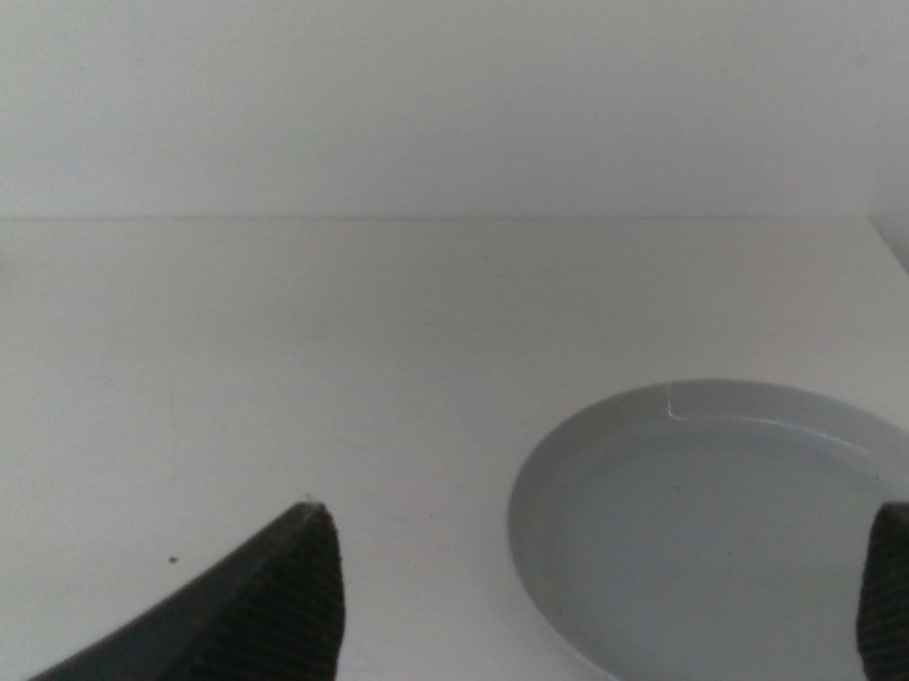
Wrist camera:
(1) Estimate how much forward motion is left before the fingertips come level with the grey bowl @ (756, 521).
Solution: roughly 20.7 centimetres
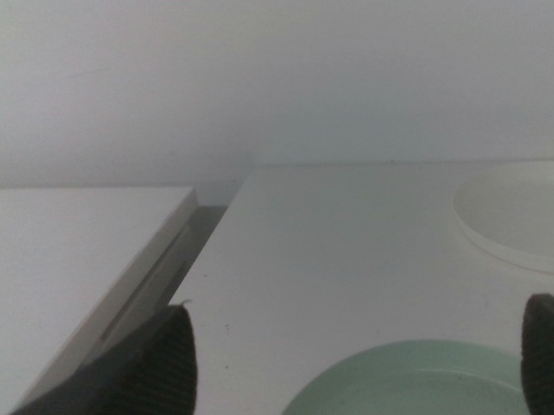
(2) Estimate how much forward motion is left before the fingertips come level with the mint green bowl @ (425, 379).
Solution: roughly 17.3 centimetres
